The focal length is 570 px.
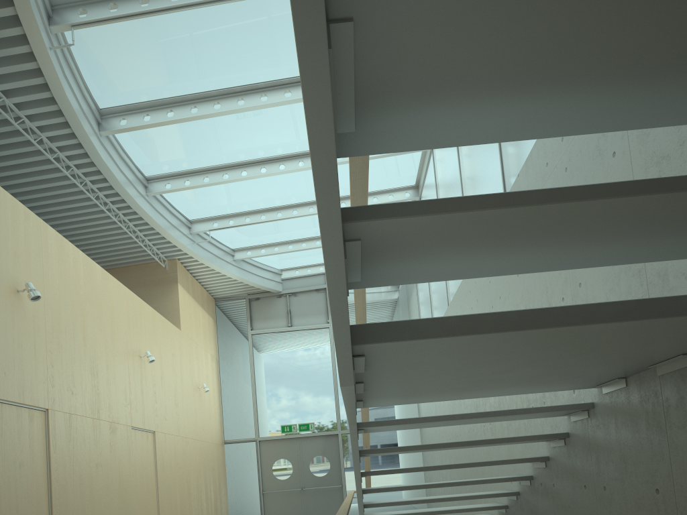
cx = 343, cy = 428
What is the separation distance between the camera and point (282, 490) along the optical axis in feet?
44.4

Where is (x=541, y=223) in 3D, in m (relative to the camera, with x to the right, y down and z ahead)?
(0.50, -0.51, 1.42)

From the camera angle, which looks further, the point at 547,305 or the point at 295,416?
the point at 295,416

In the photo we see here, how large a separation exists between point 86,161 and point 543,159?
5.92 meters

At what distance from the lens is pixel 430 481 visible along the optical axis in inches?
490

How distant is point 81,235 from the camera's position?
31.0 ft

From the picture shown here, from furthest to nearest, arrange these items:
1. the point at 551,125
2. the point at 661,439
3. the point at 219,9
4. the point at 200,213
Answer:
the point at 200,213 > the point at 219,9 > the point at 661,439 > the point at 551,125

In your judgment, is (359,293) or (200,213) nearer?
(359,293)

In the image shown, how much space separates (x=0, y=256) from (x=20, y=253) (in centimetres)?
36

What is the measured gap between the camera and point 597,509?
3708 mm

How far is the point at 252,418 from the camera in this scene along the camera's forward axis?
13.8m

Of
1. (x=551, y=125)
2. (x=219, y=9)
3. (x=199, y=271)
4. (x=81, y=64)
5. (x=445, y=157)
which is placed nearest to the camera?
(x=551, y=125)

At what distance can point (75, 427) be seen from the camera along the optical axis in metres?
6.49

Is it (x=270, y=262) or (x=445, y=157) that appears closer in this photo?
(x=445, y=157)

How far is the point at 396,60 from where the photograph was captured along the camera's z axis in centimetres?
103

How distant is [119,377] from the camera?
25.7 feet

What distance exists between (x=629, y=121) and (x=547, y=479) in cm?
370

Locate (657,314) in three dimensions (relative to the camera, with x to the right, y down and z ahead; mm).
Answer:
(997, -359, 1808)

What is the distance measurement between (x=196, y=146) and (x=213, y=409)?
5956 mm

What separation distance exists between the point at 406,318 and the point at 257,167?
5890 millimetres

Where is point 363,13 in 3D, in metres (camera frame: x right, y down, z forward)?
(0.03, -0.67, 0.92)

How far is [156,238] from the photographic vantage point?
1009cm

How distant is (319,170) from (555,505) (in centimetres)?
398
